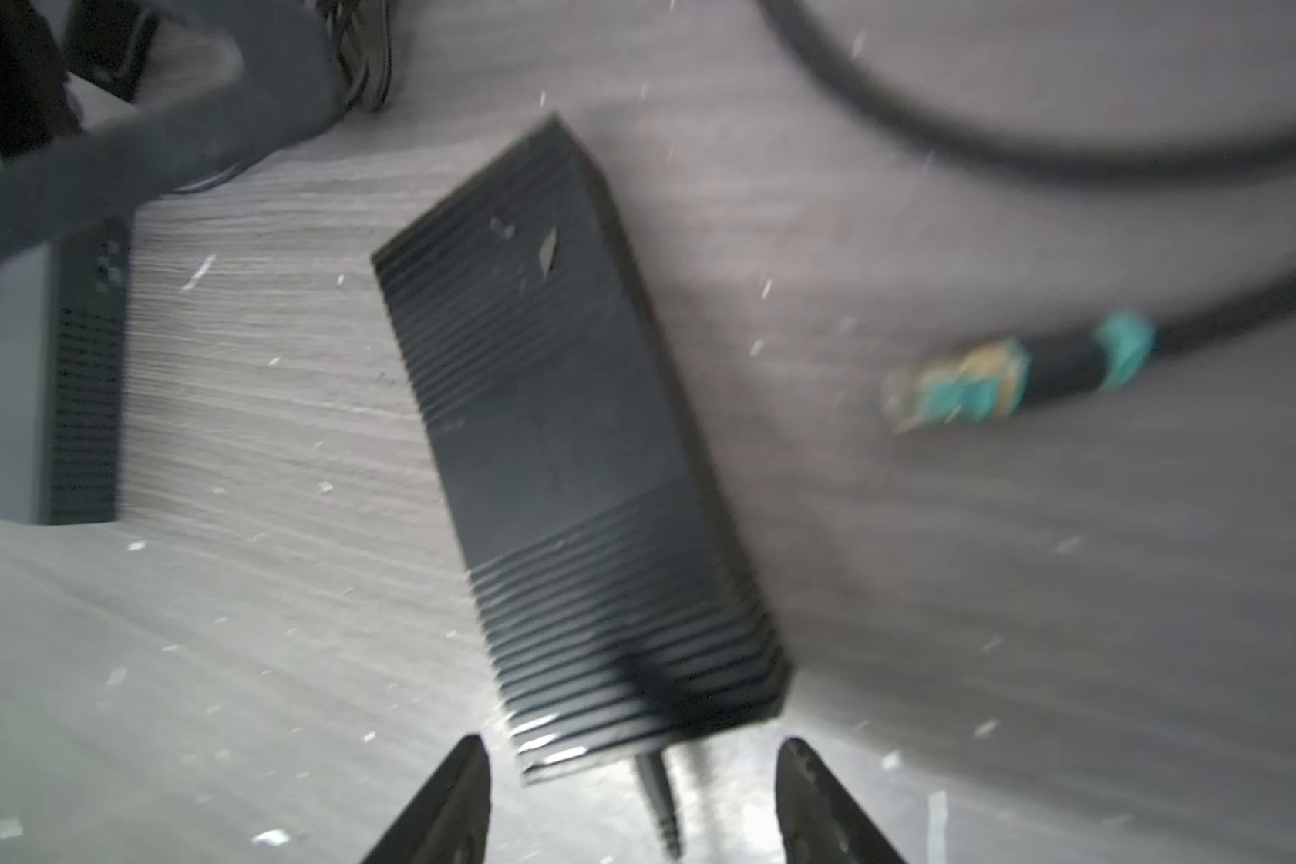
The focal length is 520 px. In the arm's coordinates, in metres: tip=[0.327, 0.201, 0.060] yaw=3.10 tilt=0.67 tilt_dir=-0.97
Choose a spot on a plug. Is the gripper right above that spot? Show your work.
Plug: pixel (655, 781)
Where the gripper would land: (669, 719)
Gap right in the picture: about -0.010 m
Gap up in the picture: about -0.022 m
Picture right, in the arm's axes = (cos(yaw), sin(yaw)) = (cos(3.10), sin(3.10)) = (-0.999, 0.042)
Picture up, in the arm's axes = (-sin(yaw), cos(yaw)) = (-0.042, -0.999)
Move = gap right * picture right + gap up * picture up = -0.010 * (-0.999, 0.042) + (-0.022) * (-0.042, -0.999) = (0.011, 0.022) m
Target = tip + move = (0.327, 0.201) + (0.011, 0.022) = (0.338, 0.223) m
Distance to move = sqrt(0.011^2 + 0.022^2) = 0.025 m
Lined up (within 0.02 m)? 0.025 >= 0.02, so no
